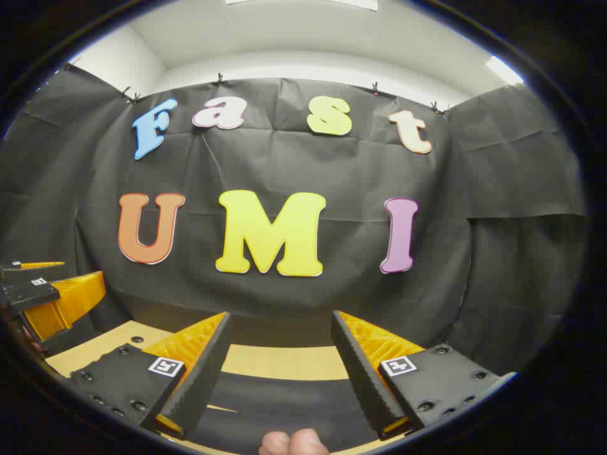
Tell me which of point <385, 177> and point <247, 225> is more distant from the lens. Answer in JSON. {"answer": "point <385, 177>"}
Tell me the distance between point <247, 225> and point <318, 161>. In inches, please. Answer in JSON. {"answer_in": 15.1}
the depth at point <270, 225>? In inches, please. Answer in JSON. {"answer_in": 26.5}
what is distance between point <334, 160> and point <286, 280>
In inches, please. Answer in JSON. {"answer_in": 21.3}
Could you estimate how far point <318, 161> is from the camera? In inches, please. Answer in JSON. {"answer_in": 29.3}
